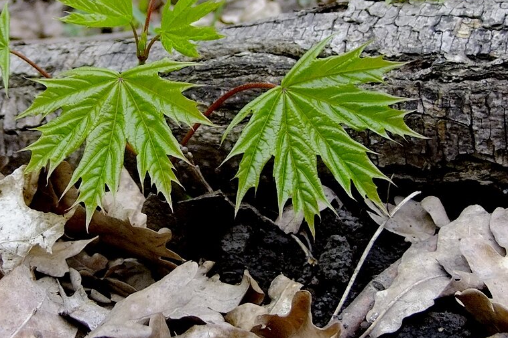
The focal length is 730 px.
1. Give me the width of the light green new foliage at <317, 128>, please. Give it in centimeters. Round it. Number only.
9
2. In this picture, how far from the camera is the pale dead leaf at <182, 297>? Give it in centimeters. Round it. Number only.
32
